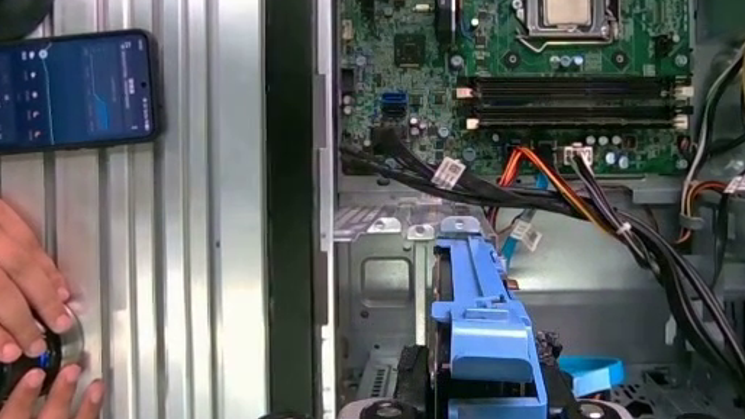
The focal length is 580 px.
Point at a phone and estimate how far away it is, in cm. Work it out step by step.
Location: (81, 90)
Edge pixels: (62, 37), (73, 148)
Size in pixels = √((73 − 62)² + (148 − 37)²) = 112 px
Real size ≈ 7.8 cm
Depth = focal length × real size / size in pixels = 580 × 7.8 / 112 = 40.4 cm
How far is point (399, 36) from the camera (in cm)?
39.2
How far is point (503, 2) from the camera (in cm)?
39.6
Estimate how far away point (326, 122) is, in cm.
24.7
